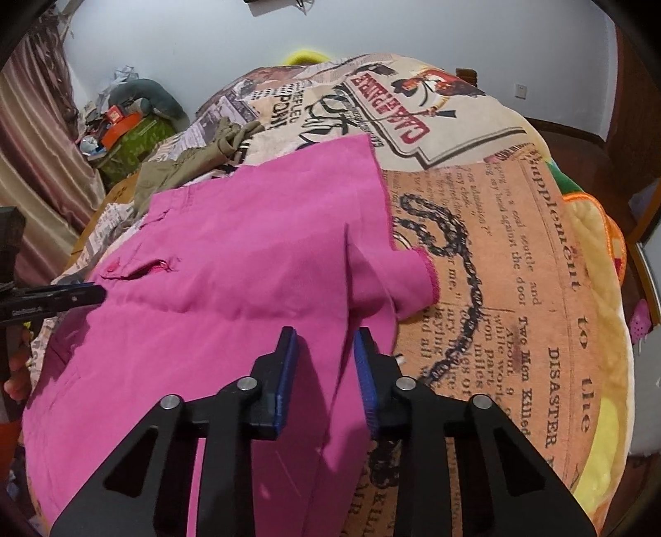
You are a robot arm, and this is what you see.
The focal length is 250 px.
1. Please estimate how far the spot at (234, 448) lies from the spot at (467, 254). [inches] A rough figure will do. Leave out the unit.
7
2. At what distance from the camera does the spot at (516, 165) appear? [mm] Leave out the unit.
184
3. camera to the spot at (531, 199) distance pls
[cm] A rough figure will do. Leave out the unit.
16
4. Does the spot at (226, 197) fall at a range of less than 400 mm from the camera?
Yes.
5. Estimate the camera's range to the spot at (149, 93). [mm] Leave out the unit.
1006
